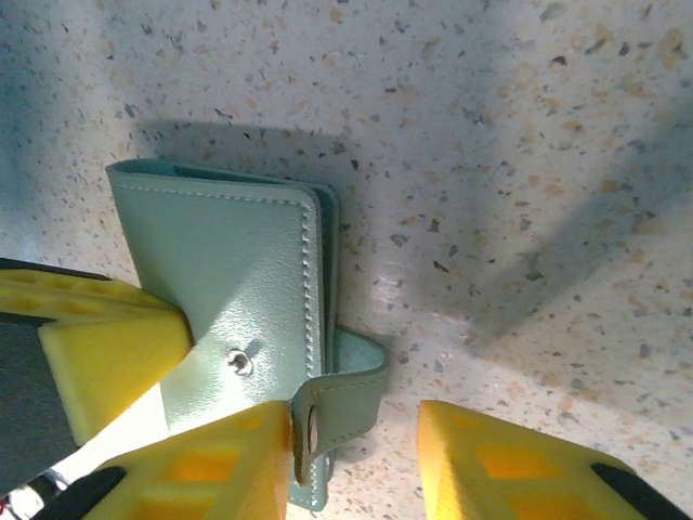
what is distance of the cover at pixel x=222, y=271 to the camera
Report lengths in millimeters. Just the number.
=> 115
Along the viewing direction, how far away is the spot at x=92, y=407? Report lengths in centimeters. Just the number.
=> 11.1
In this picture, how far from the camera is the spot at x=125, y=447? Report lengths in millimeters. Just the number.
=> 232
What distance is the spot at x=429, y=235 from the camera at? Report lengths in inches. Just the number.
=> 3.9
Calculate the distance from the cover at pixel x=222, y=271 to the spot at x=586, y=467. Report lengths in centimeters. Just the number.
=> 9.2
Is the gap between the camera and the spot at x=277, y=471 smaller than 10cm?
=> yes
